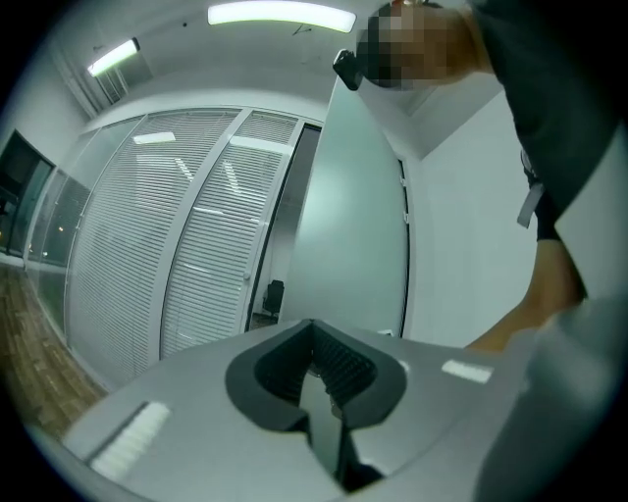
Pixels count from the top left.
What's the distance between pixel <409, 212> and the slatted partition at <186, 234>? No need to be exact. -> That's roughly 53 inches.
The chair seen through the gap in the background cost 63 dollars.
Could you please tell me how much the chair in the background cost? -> The chair in the background cost 63 dollars.
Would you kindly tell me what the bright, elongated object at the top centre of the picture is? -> It is a lit ceiling light.
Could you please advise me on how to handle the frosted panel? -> Move it slowly and gently, avoiding knocks to its surface and edges.
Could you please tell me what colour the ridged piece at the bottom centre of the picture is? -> Black or dark grey.
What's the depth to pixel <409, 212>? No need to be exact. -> It's about 36 inches away.
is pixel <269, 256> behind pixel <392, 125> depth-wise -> No
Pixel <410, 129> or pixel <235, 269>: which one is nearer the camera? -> Pixel <235, 269> is in front.
